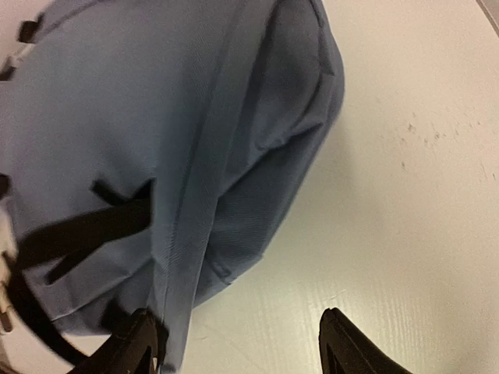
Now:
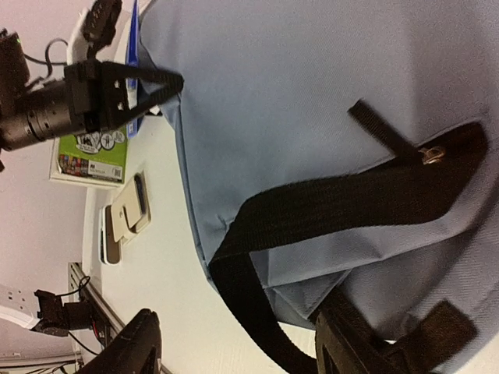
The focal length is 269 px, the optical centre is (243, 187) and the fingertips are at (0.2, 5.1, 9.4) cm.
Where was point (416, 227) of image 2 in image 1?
[137, 244]
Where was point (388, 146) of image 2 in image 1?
[112, 204]
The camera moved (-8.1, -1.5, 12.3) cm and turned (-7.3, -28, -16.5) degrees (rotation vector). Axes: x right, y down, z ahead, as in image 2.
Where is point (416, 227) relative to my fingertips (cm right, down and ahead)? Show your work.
In image 1: (137, 244)
Lens distortion: too large to triangulate
Depth ≈ 11.4 cm
Right of the camera ≈ 8.6 cm
Down from the camera ≈ 2.0 cm
Offset = (right, down, depth) - fingertips = (8.6, 2.0, 11.4) - (0.2, 5.1, 9.4) = (8.4, -3.1, 2.0) cm
Is that point where the fingertips would close? no
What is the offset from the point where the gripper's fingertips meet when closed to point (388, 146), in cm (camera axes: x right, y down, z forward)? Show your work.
In image 1: (112, 204)
Lens distortion: too large to triangulate
Depth ≈ 13.0 cm
Right of the camera ≈ 7.8 cm
Down from the camera ≈ -2.2 cm
Offset = (right, down, depth) - fingertips = (7.8, -2.2, 13.0) - (0.2, 5.1, 9.4) = (7.6, -7.3, 3.6) cm
Is that point where the fingertips would close? no
